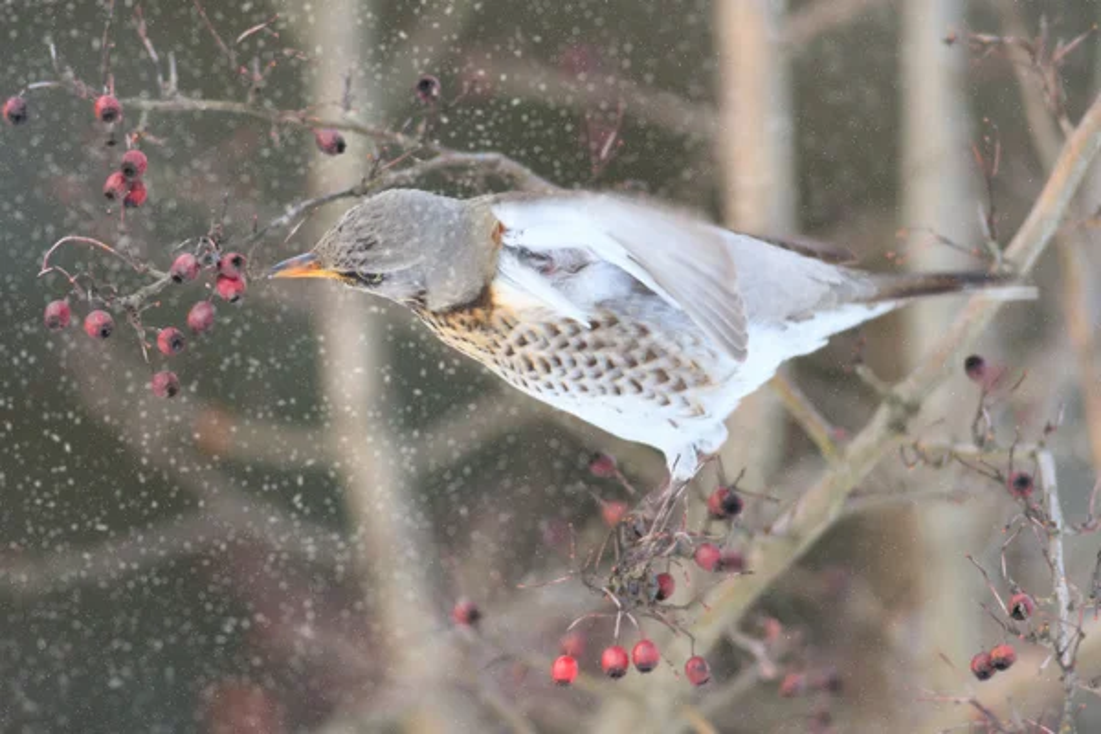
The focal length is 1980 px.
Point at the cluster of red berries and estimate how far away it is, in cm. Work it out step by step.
Position in the image: (167, 334)
Endpoints: (50, 329), (244, 285)
Span in the image = √((244 - 50)² + (329 - 285)²) = 199 px
Physical span ≈ 6.4 cm
Depth = focal length · physical span / span in the image = 1980 · 6.4 / 199 = 63.7 cm
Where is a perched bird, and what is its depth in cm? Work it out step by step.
Position in the image: (613, 300)
Endpoints: (278, 266), (1026, 294)
Span in the image = √((1026 - 278)² + (294 - 266)²) = 749 px
Physical span ≈ 24.8 cm
Depth = focal length · physical span / span in the image = 1980 · 24.8 / 749 = 65.6 cm
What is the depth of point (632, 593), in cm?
64.9
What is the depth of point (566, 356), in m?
0.655
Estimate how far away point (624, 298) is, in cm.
66.3
